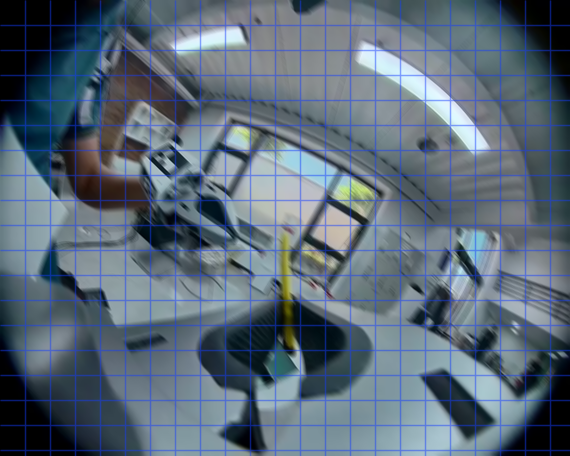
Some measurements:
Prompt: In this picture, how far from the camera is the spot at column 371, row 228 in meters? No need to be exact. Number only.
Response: 2.3

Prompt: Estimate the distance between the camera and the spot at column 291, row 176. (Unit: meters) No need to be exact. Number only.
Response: 2.7

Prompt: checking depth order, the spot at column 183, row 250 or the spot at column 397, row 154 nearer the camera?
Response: spot at column 397, row 154

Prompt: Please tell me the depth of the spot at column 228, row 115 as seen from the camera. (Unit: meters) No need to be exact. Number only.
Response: 2.5

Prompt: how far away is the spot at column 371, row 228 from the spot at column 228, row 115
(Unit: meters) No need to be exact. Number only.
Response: 4.0

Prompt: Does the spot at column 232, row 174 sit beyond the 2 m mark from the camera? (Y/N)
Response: Y

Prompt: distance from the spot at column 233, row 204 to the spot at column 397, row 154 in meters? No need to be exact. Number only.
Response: 3.3

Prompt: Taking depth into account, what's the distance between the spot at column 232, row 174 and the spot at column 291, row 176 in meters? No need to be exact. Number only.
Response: 1.4

